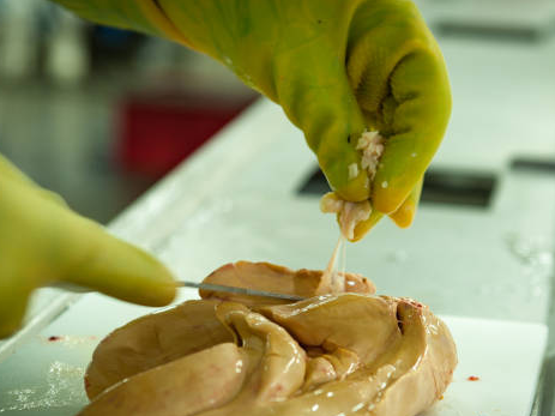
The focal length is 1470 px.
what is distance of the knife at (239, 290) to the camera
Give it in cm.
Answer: about 80.0 centimeters
